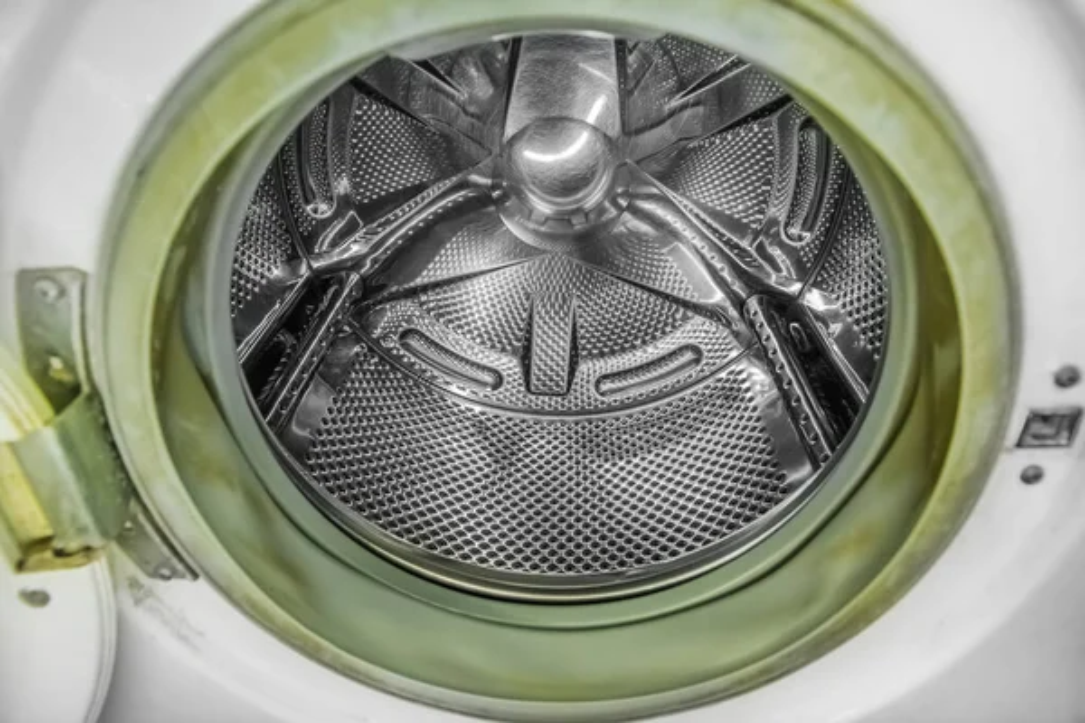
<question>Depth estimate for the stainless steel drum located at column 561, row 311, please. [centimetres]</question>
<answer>~88.1 cm</answer>
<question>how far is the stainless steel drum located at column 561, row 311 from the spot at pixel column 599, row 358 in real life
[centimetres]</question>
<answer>~3.1 cm</answer>
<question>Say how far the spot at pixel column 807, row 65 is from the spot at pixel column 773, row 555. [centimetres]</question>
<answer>~21.6 cm</answer>
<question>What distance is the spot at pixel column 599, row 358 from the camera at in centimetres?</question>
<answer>~87.6 cm</answer>
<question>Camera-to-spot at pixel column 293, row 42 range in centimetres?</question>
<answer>~61.3 cm</answer>
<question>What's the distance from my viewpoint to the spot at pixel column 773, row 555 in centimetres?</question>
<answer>~72.6 cm</answer>
